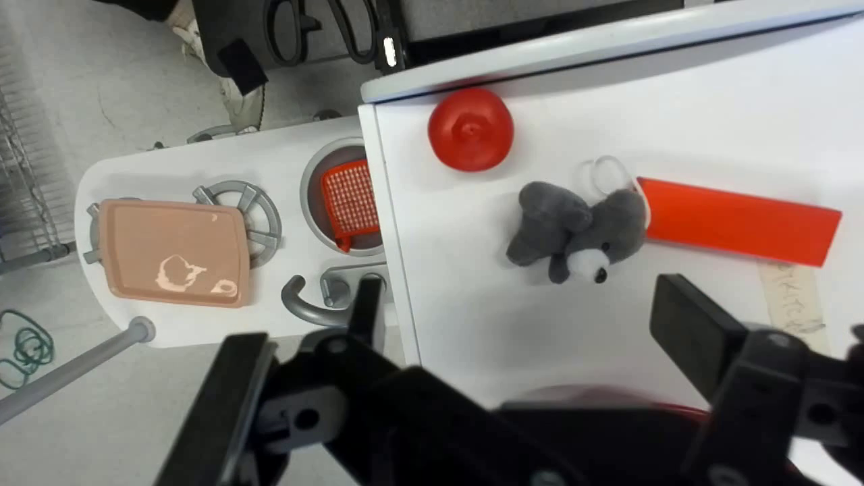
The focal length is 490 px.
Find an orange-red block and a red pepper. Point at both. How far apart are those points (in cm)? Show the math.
Orange-red block: pixel (742, 219), depth ~ 24.0 cm
Red pepper: pixel (470, 129), depth ~ 22.1 cm
Gap in the image plane ~ 13.9 cm
Depth gap = 24.0 - 22.1 = 1.9 cm
Total distance = sqrt(gap in the image plane**2 + depth gap**2) = sqrt(13.9**2 + 1.9**2) = 14.0 cm
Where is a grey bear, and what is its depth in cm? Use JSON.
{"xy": [610, 223], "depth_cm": 22.8}
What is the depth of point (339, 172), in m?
0.693
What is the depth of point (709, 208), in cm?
24.2
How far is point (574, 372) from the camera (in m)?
0.287
